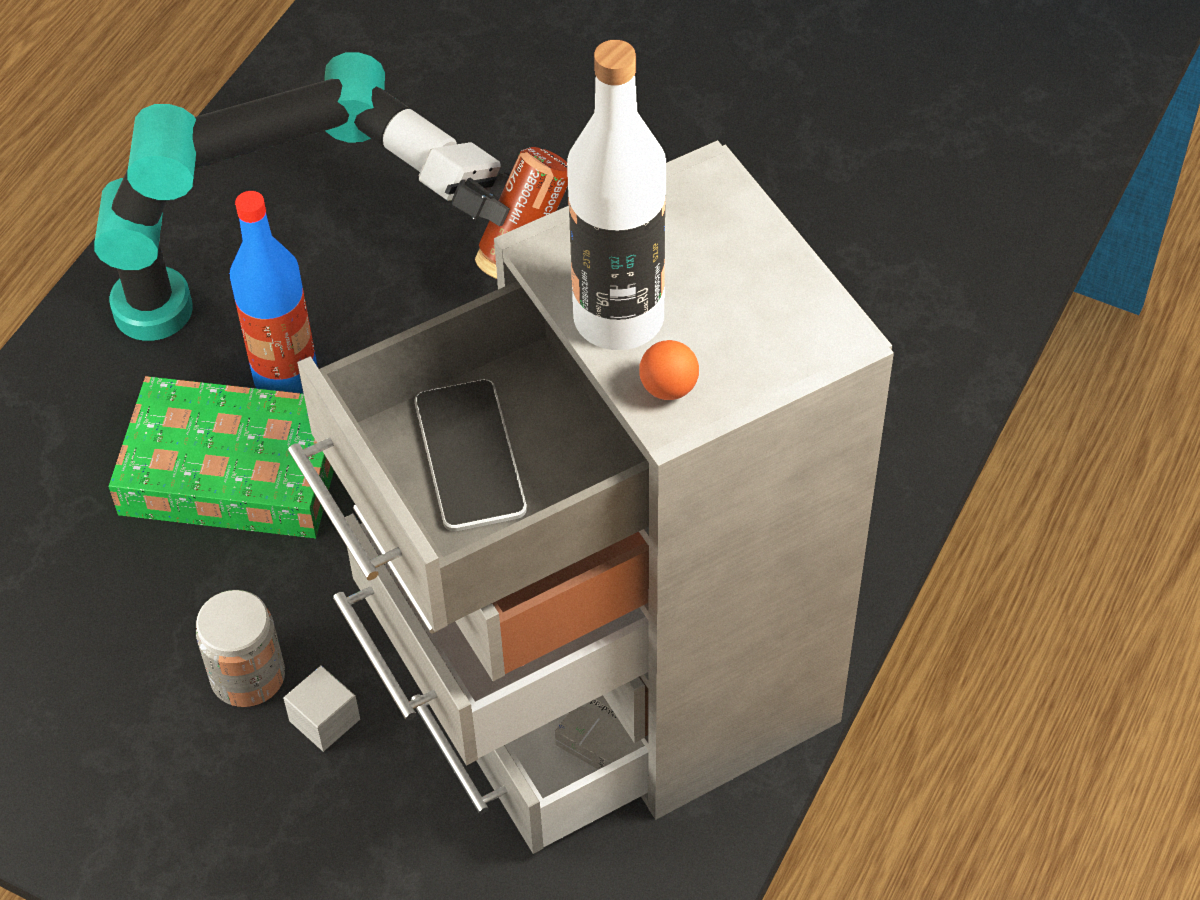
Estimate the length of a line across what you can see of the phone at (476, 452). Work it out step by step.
True span: about 7.2 cm
Edge pixels: (429, 464), (510, 445)
Span in the image = sqrt((510 - 429)^2 + (464 - 445)^2) = 83 px
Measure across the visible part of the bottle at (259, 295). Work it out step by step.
True span: about 7.4 cm
Edge pixels: (235, 300), (302, 287)
Span in the image = sqrt((302 - 235)^2 + (300 - 287)^2) = 68 px
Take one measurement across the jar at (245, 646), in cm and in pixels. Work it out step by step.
True span: about 7.8 cm
Edge pixels: (203, 658), (277, 638)
Span in the image = sqrt((277 - 203)^2 + (658 - 638)^2) = 77 px
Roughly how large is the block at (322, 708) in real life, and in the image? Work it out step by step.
True span: about 6.8 cm
Edge pixels: (299, 685), (345, 731)
Span in the image = sqrt((345 - 299)^2 + (731 - 685)^2) = 65 px
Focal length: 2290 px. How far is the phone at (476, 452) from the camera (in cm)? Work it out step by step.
Depth = focal length * true span / span in the image = 2290 * 7.2 / 83 = 198.7 cm
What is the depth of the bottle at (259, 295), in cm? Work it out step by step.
Depth = focal length * true span / span in the image = 2290 * 7.4 / 68 = 249.2 cm
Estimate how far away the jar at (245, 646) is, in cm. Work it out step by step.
Depth = focal length * true span / span in the image = 2290 * 7.8 / 77 = 232.0 cm
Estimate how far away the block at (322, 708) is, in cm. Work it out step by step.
Depth = focal length * true span / span in the image = 2290 * 6.8 / 65 = 239.6 cm
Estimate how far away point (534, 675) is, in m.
2.04
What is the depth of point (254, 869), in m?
2.31
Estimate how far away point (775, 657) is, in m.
2.20
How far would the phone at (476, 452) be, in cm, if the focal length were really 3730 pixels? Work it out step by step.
Depth = focal length * true span / span in the image = 3730 * 7.2 / 83 = 323.6 cm
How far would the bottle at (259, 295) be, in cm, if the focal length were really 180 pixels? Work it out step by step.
Depth = focal length * true span / span in the image = 180 * 7.4 / 68 = 19.6 cm
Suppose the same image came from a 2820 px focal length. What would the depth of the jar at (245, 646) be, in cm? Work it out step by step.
Depth = focal length * true span / span in the image = 2820 * 7.8 / 77 = 285.7 cm
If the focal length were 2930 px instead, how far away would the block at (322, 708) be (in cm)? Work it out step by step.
Depth = focal length * true span / span in the image = 2930 * 6.8 / 65 = 306.5 cm
